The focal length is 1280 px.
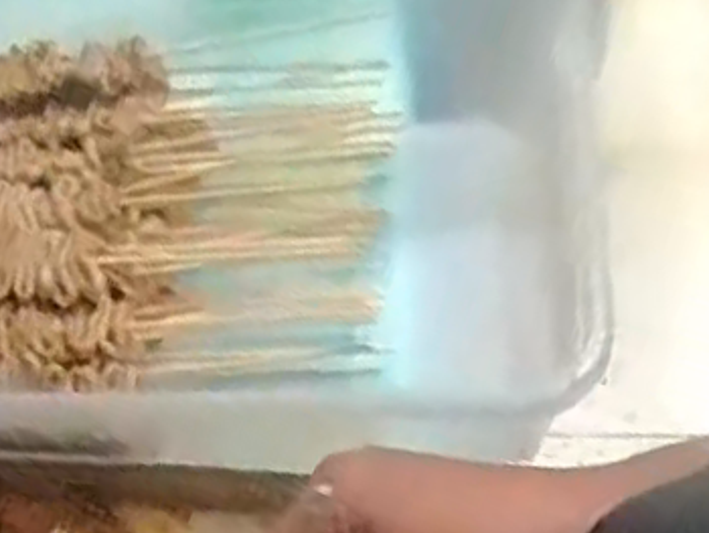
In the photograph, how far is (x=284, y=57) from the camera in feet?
2.052

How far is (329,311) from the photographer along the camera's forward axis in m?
0.587

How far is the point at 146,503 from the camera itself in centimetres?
53.3

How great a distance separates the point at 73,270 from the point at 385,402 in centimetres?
14.5

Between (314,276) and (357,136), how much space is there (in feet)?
0.253

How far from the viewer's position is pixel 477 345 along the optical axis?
1.928 ft

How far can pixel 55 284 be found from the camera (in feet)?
1.735

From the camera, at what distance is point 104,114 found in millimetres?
588

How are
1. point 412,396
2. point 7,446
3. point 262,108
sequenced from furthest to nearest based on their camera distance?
point 262,108 > point 412,396 > point 7,446

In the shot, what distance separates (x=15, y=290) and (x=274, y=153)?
150mm

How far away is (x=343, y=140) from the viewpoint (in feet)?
2.048

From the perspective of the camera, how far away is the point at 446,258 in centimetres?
61.0

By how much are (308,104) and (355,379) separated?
14.6cm

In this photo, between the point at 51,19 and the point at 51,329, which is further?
the point at 51,19

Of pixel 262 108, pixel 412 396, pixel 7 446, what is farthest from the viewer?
pixel 262 108

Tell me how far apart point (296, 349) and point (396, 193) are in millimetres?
98

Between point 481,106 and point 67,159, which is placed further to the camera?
point 481,106

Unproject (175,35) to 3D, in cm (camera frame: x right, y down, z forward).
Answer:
(-8.8, -11.3, 63.6)

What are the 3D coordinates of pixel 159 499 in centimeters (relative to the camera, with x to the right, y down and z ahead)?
(-8.3, 9.9, 53.5)

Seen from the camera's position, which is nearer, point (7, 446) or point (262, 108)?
point (7, 446)

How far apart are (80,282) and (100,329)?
0.023 meters

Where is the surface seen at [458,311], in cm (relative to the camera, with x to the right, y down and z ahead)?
(4.9, 2.1, 59.7)

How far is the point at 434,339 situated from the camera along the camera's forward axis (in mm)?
585
